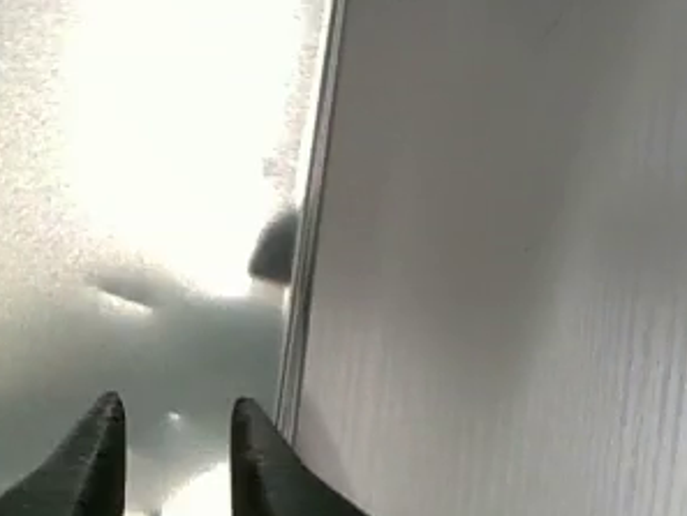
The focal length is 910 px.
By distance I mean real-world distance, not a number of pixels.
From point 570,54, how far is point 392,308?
97mm

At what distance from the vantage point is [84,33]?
16.5 centimetres

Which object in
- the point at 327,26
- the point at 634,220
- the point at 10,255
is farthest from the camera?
the point at 634,220

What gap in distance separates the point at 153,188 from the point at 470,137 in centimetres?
14.6

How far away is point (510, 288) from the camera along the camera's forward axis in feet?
0.971

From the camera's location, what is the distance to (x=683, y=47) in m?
0.266

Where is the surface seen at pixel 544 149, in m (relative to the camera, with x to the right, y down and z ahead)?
(0.059, -0.032, 0.286)

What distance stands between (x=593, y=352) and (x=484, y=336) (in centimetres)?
3.3

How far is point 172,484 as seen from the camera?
0.188 meters

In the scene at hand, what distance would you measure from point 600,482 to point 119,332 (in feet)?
0.563

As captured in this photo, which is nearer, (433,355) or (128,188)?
(128,188)

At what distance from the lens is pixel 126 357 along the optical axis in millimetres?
186

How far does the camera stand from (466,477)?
1.017 feet

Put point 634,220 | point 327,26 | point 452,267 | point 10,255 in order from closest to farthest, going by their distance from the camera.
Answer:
point 327,26 < point 10,255 < point 634,220 < point 452,267

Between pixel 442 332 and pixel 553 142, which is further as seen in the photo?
pixel 442 332

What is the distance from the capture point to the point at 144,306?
0.182 metres

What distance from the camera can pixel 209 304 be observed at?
0.586ft

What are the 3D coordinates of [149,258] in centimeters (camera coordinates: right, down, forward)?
(-3.9, 0.0, 17.8)

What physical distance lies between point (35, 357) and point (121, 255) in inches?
1.34

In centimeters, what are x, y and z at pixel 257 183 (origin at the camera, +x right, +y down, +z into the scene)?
(-1.6, -1.4, 16.9)

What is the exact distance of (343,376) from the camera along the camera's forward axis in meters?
0.327

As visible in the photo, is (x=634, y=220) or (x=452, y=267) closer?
(x=634, y=220)

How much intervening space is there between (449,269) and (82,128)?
160 millimetres
